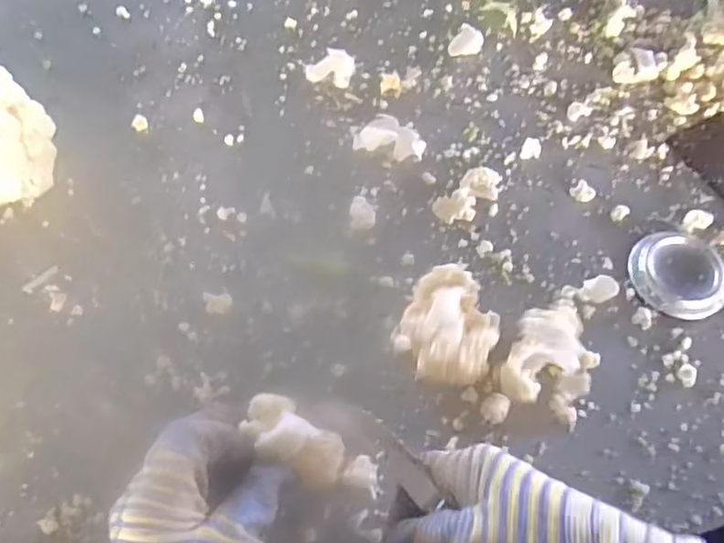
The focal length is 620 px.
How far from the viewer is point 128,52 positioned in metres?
0.505

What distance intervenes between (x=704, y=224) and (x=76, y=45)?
49.6 centimetres

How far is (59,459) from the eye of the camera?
35.3 centimetres

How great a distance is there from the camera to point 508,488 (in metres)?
0.276

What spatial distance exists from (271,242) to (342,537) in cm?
19.1

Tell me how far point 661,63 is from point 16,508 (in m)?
0.534

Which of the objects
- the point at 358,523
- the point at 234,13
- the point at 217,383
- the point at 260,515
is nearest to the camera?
the point at 260,515

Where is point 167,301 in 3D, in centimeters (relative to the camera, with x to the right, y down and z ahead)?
(-12.5, 1.9, 40.0)

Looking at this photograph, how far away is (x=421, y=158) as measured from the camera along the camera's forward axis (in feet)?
1.458

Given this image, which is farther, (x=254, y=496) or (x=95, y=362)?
(x=95, y=362)

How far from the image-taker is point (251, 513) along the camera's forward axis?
291 mm

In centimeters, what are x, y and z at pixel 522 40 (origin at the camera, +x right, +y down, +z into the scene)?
(13.2, -19.0, 51.2)

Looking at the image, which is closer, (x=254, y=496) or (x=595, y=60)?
(x=254, y=496)

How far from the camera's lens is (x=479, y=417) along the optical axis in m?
0.365

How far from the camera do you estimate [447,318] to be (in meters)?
0.356

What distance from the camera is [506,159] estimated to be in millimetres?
457

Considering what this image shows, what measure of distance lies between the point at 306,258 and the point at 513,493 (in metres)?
0.206

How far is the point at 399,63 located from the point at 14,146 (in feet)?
0.935

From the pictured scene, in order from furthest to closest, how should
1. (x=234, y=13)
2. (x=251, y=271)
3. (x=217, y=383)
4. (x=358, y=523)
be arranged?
1. (x=234, y=13)
2. (x=251, y=271)
3. (x=217, y=383)
4. (x=358, y=523)

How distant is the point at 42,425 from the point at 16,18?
13.93 inches

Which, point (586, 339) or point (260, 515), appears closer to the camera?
point (260, 515)

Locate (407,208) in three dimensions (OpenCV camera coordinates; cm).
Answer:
(3.2, -4.4, 43.4)

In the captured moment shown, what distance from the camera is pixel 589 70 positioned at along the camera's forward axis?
496 millimetres
